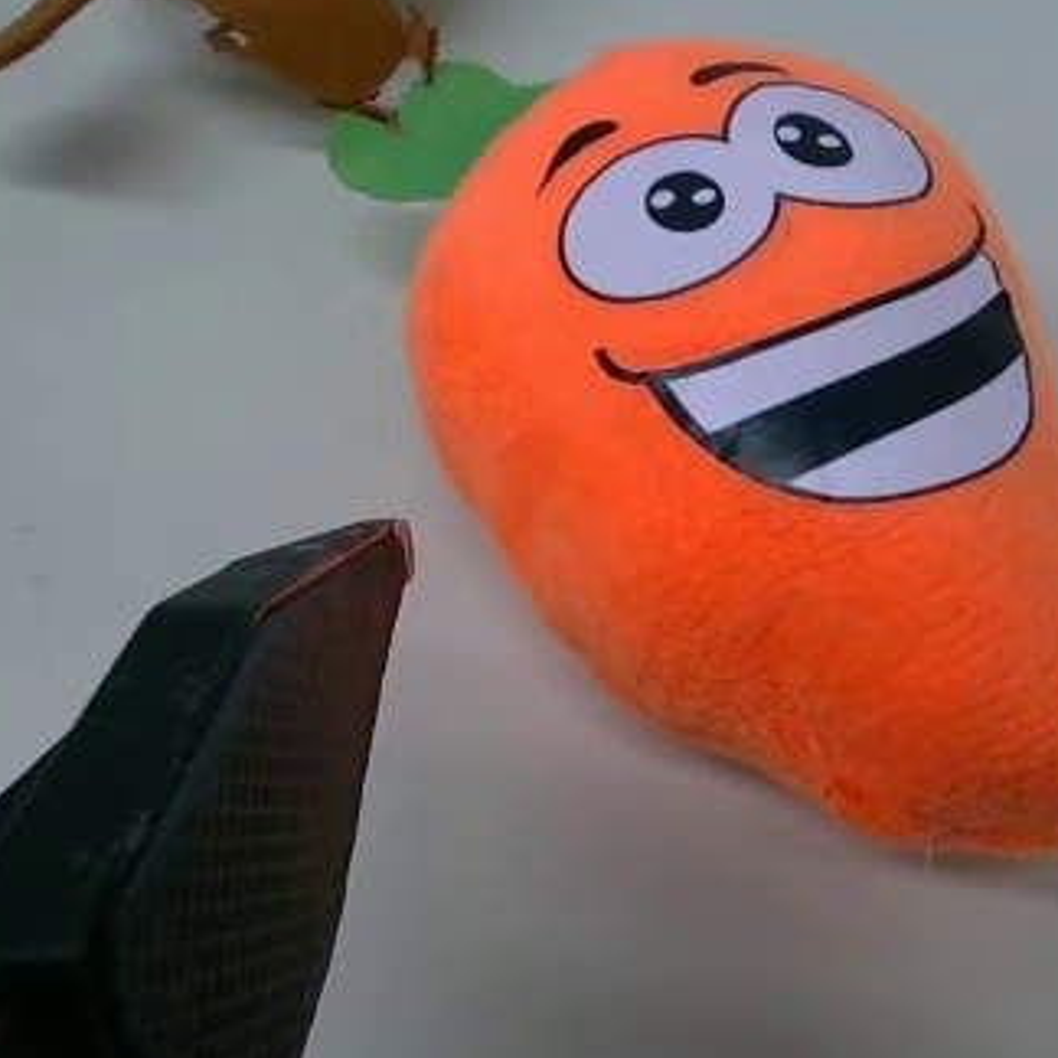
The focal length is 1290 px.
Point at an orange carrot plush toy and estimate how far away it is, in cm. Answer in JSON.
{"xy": [736, 386], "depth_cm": 11.9}
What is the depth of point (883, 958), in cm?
12.2
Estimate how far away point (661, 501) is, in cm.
11.8
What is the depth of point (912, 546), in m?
0.112
